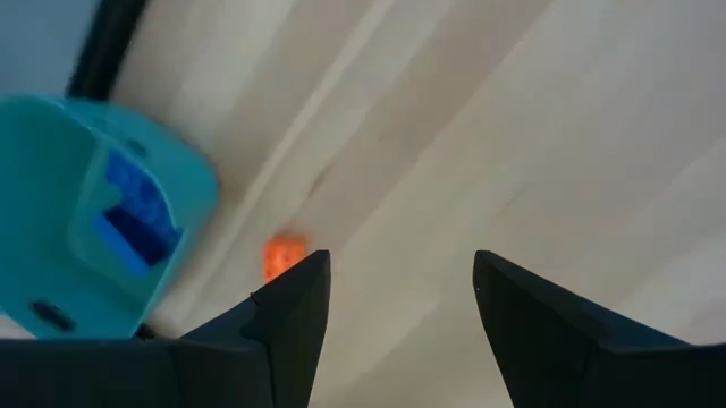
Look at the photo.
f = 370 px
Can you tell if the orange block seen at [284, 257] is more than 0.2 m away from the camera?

yes

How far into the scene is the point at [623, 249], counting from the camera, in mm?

269 mm

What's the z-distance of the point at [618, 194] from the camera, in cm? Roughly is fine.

26 cm

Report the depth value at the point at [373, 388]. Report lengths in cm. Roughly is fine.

35 cm

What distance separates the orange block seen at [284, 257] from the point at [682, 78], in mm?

306 mm

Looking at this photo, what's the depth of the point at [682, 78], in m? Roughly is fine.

0.23 m

